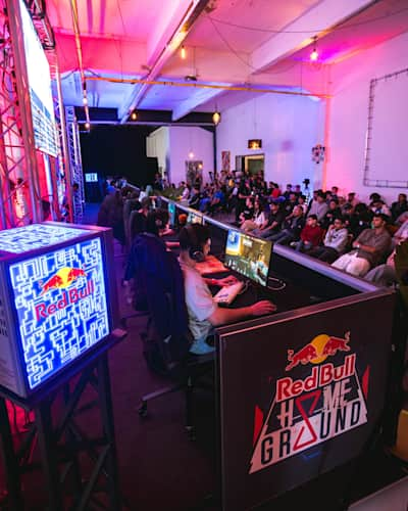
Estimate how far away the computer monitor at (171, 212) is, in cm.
587.9
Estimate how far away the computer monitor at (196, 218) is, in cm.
464.5
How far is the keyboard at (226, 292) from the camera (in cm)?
259.6
